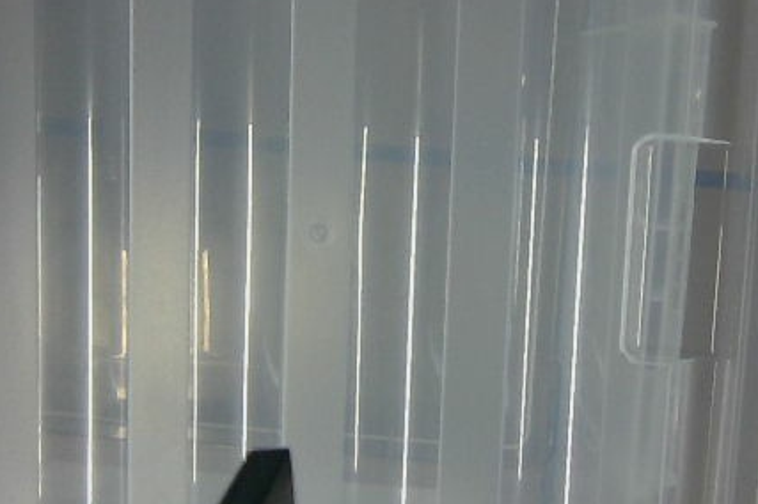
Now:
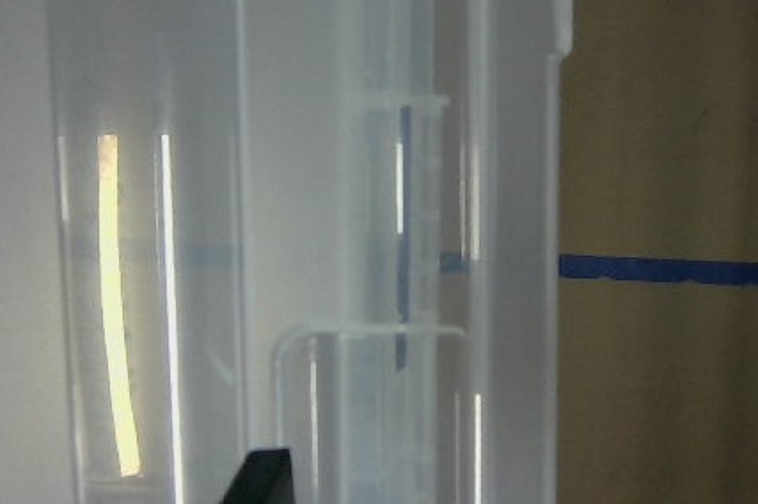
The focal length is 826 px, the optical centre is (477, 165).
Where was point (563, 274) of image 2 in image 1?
[699, 183]
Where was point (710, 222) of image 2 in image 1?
out of view
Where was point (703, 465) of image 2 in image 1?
out of view
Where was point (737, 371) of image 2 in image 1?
out of view
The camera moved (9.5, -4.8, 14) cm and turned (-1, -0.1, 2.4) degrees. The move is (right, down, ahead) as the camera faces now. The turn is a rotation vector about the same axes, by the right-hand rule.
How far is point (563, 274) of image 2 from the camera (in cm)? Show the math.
Match in image 1: (699, 183)
Lens distortion: small
Corrected for the turn = (699, 183) rotated by (1, 0.1, -2.4) degrees = (701, 159)
Shift in x = 701 - 563 = 138 px
Pixels from centre = 701 - 477 = 224 px
Depth = (focal length × move right - pixels from centre × move ahead) / shift = (826 × 9.5 - 224 × 14) / 138 = (7847 - 3136) / 138 = 4711 / 138 = 34.1 cm
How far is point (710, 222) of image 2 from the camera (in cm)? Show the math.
Match in image 1: out of view, so can't triangulate
Depth by eye ≈ 34.0 cm
